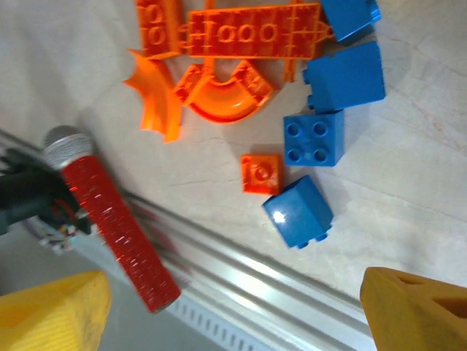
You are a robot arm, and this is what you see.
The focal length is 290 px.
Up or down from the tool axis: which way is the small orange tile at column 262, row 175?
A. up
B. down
B
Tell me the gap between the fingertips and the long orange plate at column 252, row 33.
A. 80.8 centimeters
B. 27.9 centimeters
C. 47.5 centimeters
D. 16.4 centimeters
D
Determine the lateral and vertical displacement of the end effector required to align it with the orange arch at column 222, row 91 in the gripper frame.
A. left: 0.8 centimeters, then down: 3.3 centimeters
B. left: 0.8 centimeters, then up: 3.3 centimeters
B
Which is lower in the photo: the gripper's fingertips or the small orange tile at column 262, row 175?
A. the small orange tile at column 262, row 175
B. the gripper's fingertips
B
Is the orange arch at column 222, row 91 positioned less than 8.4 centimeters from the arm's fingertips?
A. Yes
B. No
B
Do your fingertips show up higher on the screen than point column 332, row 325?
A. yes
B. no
A
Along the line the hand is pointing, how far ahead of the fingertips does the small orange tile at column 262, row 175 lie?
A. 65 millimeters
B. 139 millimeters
B
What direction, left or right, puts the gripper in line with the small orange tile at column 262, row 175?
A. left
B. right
B
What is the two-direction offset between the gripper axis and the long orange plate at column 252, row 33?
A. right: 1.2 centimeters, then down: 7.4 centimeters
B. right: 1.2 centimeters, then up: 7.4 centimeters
B
